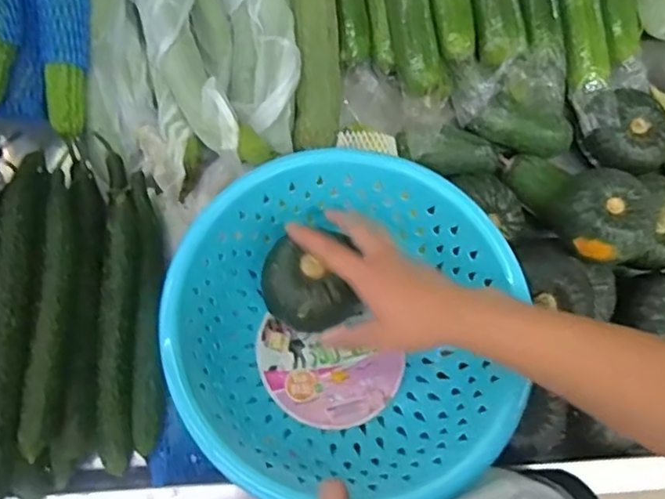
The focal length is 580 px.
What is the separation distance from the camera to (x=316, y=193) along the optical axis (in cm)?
60.0

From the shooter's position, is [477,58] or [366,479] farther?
[477,58]

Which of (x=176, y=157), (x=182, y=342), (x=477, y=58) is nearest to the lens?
(x=182, y=342)

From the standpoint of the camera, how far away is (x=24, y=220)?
0.569 m

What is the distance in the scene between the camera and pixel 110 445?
1.960 ft

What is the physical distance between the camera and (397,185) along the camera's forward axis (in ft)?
1.906

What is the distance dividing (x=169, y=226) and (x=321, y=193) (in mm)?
268

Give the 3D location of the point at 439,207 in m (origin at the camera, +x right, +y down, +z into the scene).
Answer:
(0.102, -0.042, 0.572)

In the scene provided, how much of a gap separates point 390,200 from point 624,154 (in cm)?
32.3

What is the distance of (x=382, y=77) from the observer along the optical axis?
73.8 cm

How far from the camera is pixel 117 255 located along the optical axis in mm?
617

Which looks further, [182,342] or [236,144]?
[236,144]

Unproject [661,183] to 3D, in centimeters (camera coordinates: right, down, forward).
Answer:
(39.1, -8.1, 72.5)

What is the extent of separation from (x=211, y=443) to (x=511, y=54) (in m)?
0.537

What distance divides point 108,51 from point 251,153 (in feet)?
0.722

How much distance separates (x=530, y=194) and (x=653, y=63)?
1.323 feet

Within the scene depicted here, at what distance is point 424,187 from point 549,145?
0.242 metres

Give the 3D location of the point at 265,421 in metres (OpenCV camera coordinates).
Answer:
(-0.066, 0.164, 0.577)

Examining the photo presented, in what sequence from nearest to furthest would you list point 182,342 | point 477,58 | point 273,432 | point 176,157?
point 182,342
point 273,432
point 176,157
point 477,58

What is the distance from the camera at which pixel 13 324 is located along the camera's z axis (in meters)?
0.548

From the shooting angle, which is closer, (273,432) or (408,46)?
(273,432)

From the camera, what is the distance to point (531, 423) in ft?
2.128

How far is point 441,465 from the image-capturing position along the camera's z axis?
0.505m
